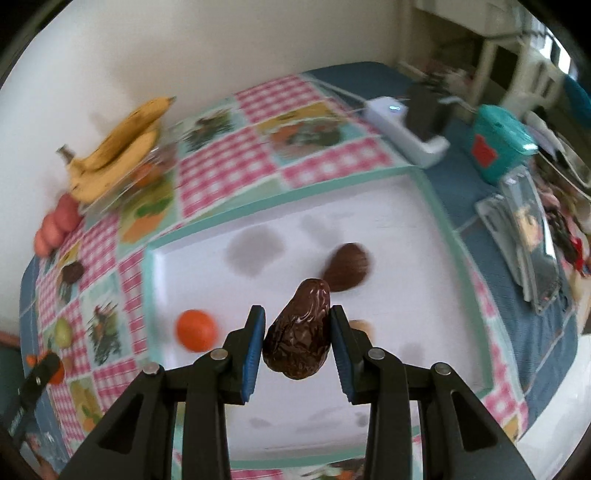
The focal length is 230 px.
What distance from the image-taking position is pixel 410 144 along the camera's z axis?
221mm

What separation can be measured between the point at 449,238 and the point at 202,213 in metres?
0.255

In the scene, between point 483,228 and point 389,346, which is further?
point 483,228

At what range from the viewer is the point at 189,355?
19.1 cm

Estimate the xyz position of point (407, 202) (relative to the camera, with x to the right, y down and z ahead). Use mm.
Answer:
(117, -53, 211)

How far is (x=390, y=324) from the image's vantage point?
0.176 m

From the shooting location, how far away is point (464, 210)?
20.3cm

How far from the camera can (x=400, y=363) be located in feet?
0.224

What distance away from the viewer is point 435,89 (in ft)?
0.498

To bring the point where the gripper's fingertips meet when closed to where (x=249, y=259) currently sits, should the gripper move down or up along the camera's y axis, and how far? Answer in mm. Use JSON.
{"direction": "up", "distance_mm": 31}

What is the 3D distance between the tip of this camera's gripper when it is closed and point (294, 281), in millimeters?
73

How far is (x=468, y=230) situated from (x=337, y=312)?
19.9 cm

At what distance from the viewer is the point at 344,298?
19.0 centimetres

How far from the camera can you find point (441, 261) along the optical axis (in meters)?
0.186

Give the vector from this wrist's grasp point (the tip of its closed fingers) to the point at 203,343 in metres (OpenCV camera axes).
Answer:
(-0.077, 0.039, 0.040)

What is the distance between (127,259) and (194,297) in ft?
0.413

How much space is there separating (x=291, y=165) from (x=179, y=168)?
0.173 m

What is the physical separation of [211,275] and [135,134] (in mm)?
245

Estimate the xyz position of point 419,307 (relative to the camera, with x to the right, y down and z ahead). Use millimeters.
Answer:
(112, 47, 177)

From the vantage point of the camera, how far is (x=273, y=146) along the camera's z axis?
0.260 metres

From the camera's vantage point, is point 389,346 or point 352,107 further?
point 352,107

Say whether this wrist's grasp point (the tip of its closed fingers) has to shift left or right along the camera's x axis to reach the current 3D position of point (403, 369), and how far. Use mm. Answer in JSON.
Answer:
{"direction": "right", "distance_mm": 37}

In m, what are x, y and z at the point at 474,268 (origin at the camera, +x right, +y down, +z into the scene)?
(0.186, 0.015, 0.180)

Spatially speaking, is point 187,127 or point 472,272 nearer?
point 472,272

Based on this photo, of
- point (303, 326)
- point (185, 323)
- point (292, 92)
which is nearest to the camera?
point (303, 326)

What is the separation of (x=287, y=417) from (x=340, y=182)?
21.9 cm

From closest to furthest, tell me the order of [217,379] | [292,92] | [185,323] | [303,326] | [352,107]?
[217,379] < [303,326] < [185,323] < [352,107] < [292,92]
